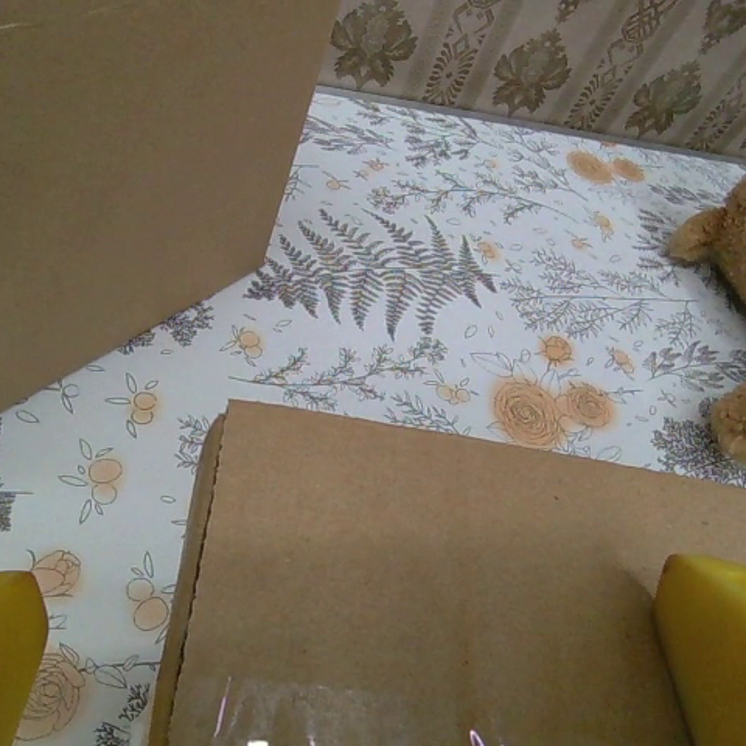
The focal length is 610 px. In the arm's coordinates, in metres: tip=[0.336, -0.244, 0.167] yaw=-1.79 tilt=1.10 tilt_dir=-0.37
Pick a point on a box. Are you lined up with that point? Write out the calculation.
Box: pixel (392, 583)
Spot straight below the gripper: (344, 595)
Offset right in the picture: about 0.004 m
Offset up in the picture: about 0.000 m
Picture right, in the arm's axes = (cos(yaw), sin(yaw)) = (cos(-1.79), sin(-1.79)) = (-0.217, -0.976)
Picture up, in the arm's axes = (-sin(yaw), cos(yaw)) = (0.976, -0.217)
Move = offset right * picture right + offset up * picture up = 0.004 * (-0.217, -0.976) + 0.000 * (0.976, -0.217) = (-0.001, -0.004) m
Target = tip + move = (0.336, -0.244) + (-0.001, -0.004) = (0.335, -0.248) m
Length of the move = sqrt((-0.001)^2 + (-0.004)^2) = 0.004 m
Lined up (within 0.02 m)? 0.004 < 0.02, so yes
